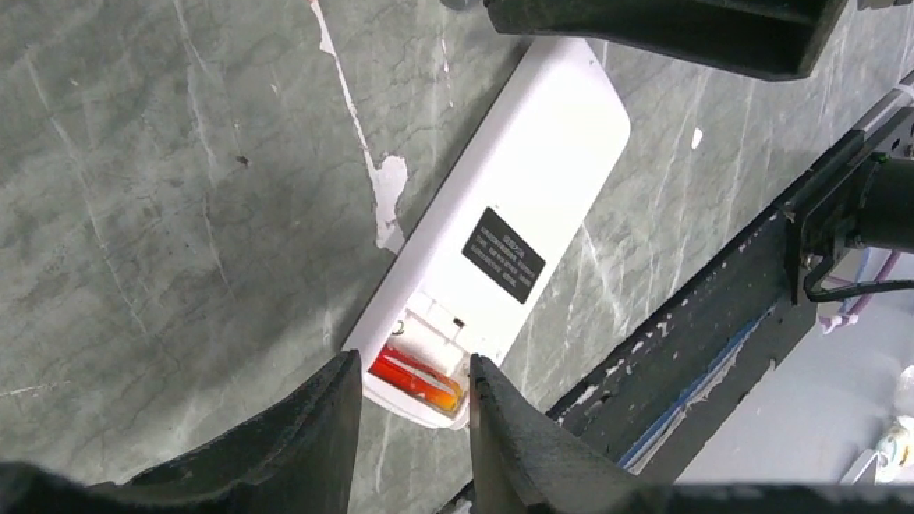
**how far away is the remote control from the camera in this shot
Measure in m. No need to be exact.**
approximately 0.19 metres

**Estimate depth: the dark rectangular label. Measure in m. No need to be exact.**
approximately 0.19 metres

